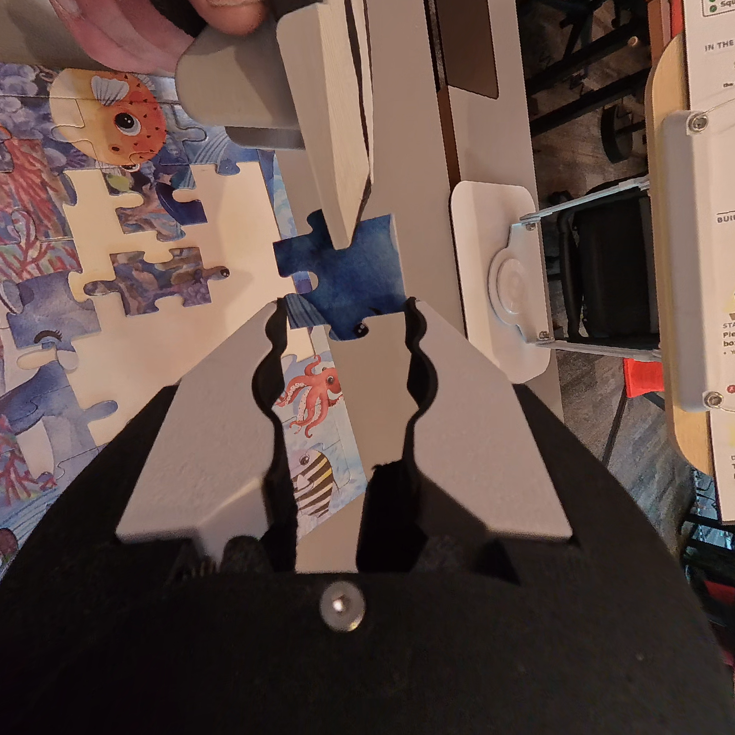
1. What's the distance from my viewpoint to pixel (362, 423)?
12.2 inches
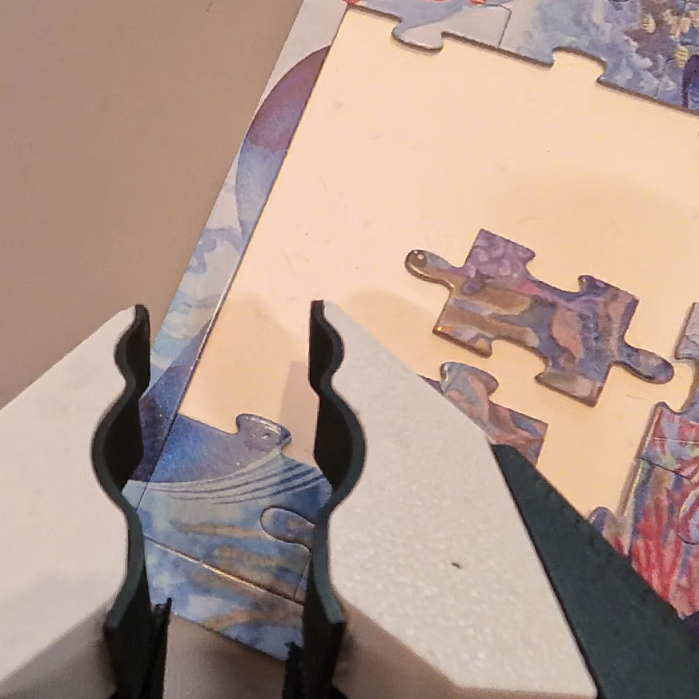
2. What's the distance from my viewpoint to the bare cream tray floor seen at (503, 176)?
8.0 inches
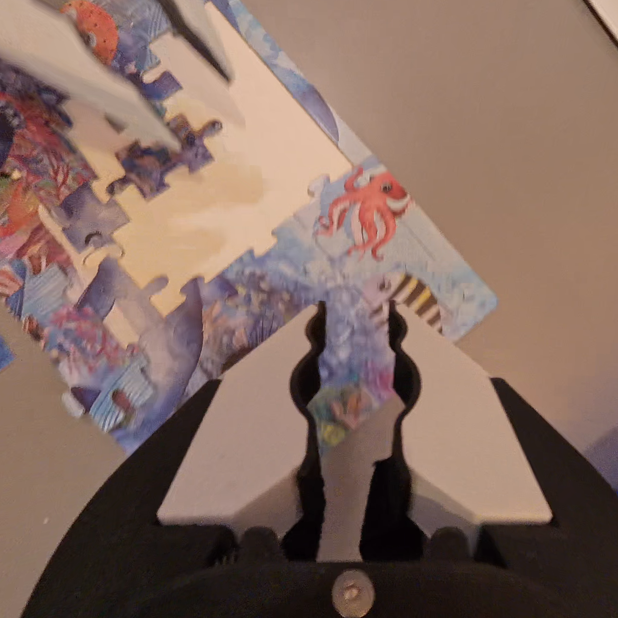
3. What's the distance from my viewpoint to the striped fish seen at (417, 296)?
8.1 inches
